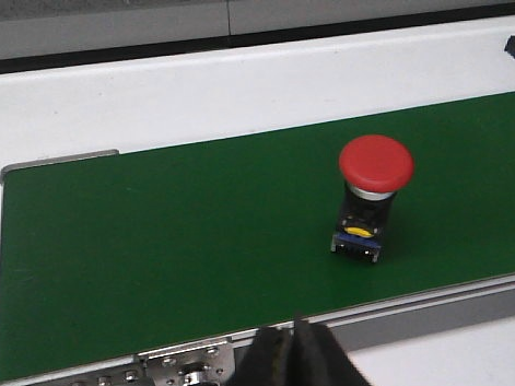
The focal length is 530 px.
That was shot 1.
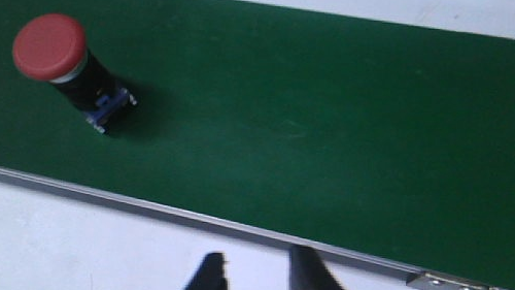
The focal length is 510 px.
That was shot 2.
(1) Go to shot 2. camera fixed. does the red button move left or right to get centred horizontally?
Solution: right
